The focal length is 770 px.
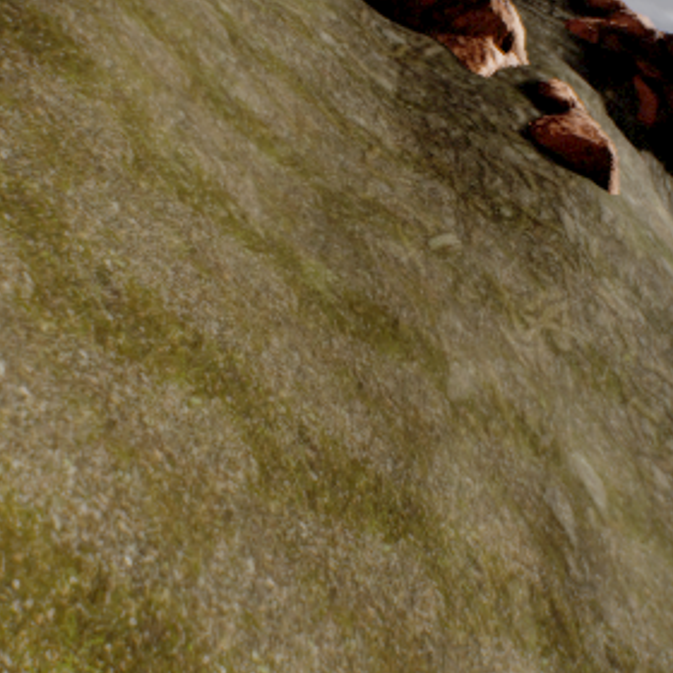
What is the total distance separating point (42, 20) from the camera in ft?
32.8

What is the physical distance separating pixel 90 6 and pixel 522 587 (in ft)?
34.5

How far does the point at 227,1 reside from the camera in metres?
16.1

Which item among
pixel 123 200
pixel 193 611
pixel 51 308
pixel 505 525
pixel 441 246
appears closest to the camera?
pixel 193 611

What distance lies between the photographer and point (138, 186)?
984 cm

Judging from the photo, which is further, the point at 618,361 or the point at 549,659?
the point at 618,361

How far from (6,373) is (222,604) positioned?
281 cm

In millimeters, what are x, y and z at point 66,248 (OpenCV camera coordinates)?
(-2804, -974, 8239)

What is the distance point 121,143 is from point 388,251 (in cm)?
542

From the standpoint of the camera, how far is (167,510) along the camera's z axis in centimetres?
750

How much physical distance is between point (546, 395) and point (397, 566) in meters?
6.21

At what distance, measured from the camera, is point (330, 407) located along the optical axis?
10.3 metres

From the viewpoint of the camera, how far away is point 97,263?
8.52m

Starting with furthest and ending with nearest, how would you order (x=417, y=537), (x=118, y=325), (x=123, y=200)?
1. (x=417, y=537)
2. (x=123, y=200)
3. (x=118, y=325)

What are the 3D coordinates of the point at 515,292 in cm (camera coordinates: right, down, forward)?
(383, -101, 1604)

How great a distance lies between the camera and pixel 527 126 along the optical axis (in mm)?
21348

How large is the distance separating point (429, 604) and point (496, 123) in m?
14.7

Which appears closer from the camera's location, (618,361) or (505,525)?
(505,525)

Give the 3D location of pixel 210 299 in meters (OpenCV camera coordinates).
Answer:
(-1.52, -0.52, 9.65)

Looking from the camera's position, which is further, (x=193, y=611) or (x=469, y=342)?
(x=469, y=342)

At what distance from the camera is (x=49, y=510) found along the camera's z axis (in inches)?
258

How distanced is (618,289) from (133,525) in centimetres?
1498

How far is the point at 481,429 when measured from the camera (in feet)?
41.0
